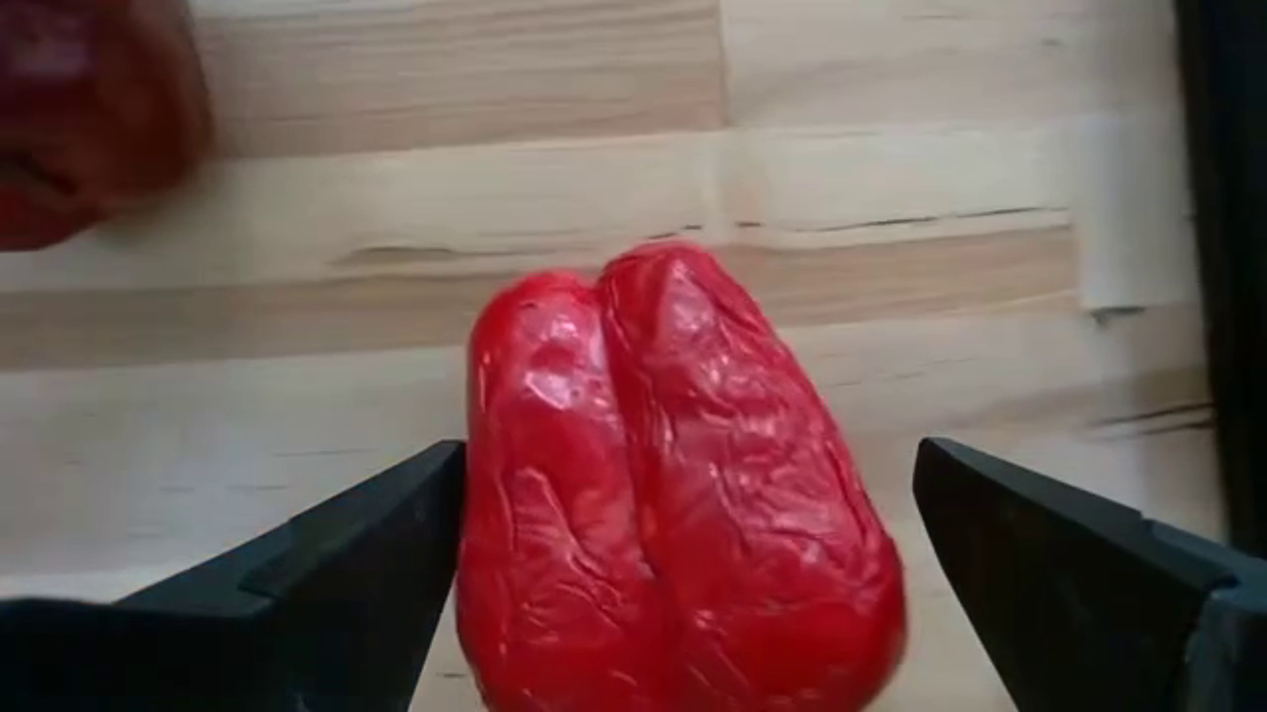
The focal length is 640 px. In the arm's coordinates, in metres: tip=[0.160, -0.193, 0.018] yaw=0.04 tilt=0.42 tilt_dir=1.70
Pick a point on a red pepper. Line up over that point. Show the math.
Red pepper: at (674, 493)
Going straight down, the gripper lands at: (706, 468)
Offset right in the picture ~ -0.005 m
Offset up in the picture ~ -0.001 m
Picture right, in the arm's axes = (cos(yaw), sin(yaw)) = (cos(0.04), sin(0.04)) = (0.999, 0.040)
Picture up, in the arm's axes = (-sin(yaw), cos(yaw)) = (-0.040, 0.999)
Move = offset right * picture right + offset up * picture up = -0.005 * (0.999, 0.040) + (-0.001) * (-0.040, 0.999) = (-0.005, -0.001) m
Target = tip + move = (0.160, -0.193) + (-0.005, -0.001) = (0.155, -0.194) m
Length of the move = sqrt((-0.005)**2 + (-0.001)**2) = 0.005 m
Lined up to begin with (within 0.02 m)? 0.005 < 0.02, so yes
